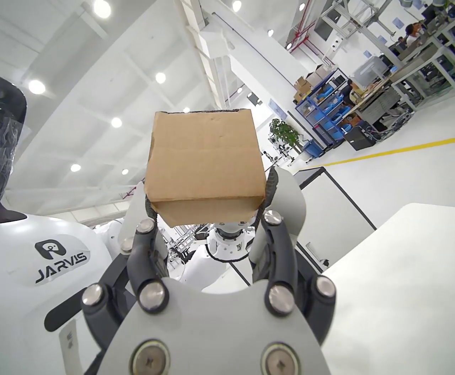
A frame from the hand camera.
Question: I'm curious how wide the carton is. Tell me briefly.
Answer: Somewhere near 0.077 m.

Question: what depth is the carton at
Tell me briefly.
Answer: Estimated at 0.118 m.

